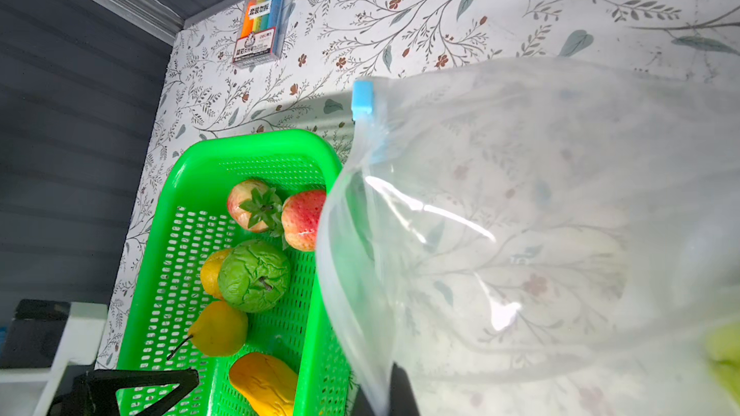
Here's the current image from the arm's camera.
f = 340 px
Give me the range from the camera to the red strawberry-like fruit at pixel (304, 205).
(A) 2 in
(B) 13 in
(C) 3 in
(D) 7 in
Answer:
B
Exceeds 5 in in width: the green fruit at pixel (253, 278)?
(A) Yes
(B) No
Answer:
B
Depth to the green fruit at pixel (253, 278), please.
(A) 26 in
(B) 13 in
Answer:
B
